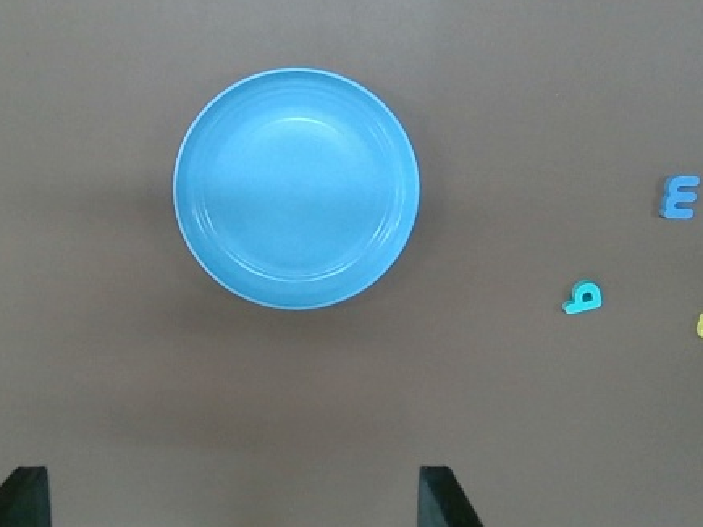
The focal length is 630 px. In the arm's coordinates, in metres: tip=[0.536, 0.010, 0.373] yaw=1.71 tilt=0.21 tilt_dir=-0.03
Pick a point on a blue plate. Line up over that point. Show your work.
Blue plate: pixel (296, 186)
Going straight down, the gripper lands at: (277, 186)
Gap right in the picture ≈ 0.015 m
Gap up in the picture ≈ 0.000 m
Picture right, in the arm's axes = (cos(yaw), sin(yaw)) = (cos(1.71), sin(1.71)) = (-0.139, 0.990)
Picture up, in the arm's axes = (-sin(yaw), cos(yaw)) = (-0.990, -0.139)
Move = gap right × picture right + gap up × picture up = 0.015 × (-0.139, 0.990) + 0.000 × (-0.990, -0.139) = (-0.002, 0.015) m
Goal = tip + move = (0.536, 0.010) + (-0.002, 0.015) = (0.534, 0.025) m
Length of the move = √((-0.002)² + 0.015²) = 0.015 m
Already lined up (within 0.02 m)? 0.015 < 0.02, so yes
